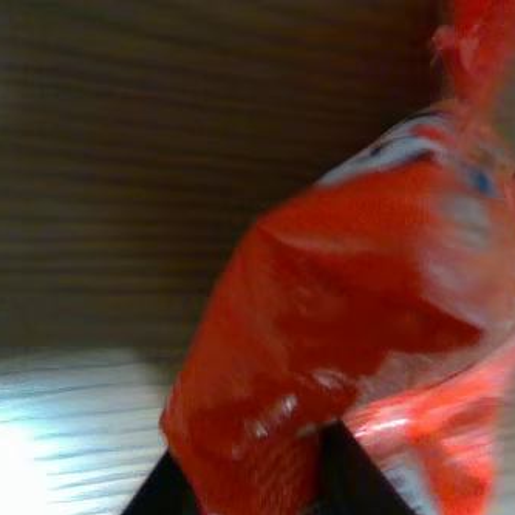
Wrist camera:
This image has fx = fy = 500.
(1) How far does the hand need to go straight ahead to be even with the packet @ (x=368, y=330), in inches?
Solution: 0.4 in.
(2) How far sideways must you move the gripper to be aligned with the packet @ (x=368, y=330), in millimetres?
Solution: 22 mm right.
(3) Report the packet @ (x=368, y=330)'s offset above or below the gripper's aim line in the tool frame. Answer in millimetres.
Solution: 23 mm up.
